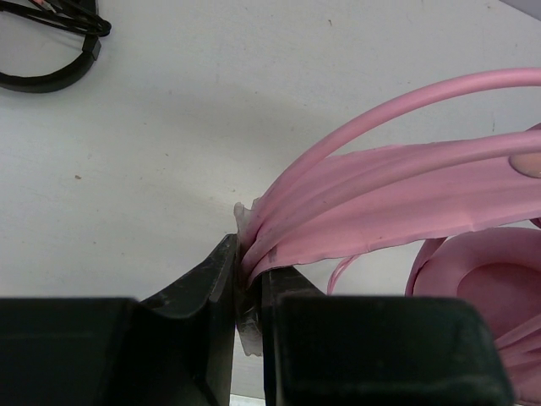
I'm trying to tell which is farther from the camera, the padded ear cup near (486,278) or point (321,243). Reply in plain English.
When the padded ear cup near (486,278) and point (321,243) are compared by camera distance, the farther is the padded ear cup near (486,278).
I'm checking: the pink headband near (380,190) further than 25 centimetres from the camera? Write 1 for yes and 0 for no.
0
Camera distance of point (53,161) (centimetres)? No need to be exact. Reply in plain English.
Seen from the camera, point (53,161) lies at a depth of 38 centimetres.
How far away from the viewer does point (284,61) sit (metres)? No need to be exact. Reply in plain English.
The z-distance from the camera to point (284,61) is 0.47 metres.
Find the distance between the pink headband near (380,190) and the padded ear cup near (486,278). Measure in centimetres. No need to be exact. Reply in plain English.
The padded ear cup near (486,278) lies at a distance from the pink headband near (380,190) of about 14 centimetres.
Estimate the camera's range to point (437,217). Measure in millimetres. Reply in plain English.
The distance from the camera to point (437,217) is 97 millimetres.
